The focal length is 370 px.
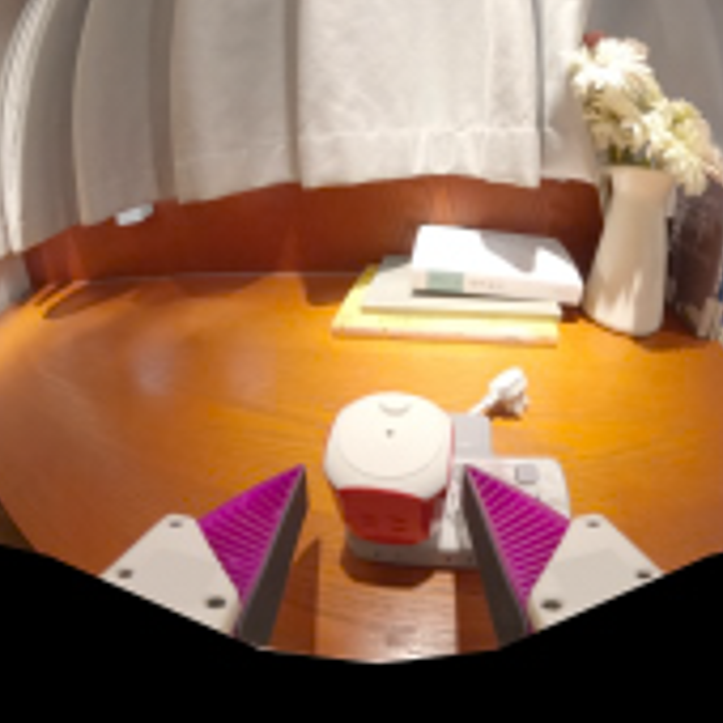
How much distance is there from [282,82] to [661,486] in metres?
0.67

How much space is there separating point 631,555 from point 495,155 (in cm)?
41.7

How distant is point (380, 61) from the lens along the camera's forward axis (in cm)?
34.6

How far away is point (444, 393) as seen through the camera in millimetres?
352

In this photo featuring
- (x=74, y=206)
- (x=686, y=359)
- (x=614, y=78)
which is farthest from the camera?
(x=74, y=206)

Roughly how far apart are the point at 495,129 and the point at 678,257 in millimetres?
359

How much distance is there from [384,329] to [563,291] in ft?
0.74

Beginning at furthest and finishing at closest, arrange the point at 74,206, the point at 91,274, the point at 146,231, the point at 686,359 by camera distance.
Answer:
the point at 91,274 → the point at 146,231 → the point at 74,206 → the point at 686,359

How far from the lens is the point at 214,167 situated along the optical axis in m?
0.45

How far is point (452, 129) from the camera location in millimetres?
443

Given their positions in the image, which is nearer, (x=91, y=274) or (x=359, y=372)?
(x=359, y=372)

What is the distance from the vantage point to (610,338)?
393 mm

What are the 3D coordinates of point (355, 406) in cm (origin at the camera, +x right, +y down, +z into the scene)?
(-0.3, 2.2, 18.3)

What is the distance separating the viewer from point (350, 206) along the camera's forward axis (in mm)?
569

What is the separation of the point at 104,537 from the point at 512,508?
307 mm

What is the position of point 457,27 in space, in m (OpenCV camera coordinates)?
(0.130, -0.464, 0.347)

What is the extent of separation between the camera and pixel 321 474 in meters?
0.29

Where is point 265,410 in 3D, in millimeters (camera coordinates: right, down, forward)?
(-94, 49, 356)

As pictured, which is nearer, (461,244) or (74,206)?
(461,244)

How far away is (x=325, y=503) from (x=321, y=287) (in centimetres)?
40.5

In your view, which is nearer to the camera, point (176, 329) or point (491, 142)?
point (491, 142)

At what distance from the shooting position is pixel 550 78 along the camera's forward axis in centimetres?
28.7

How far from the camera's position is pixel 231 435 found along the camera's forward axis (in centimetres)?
32.9
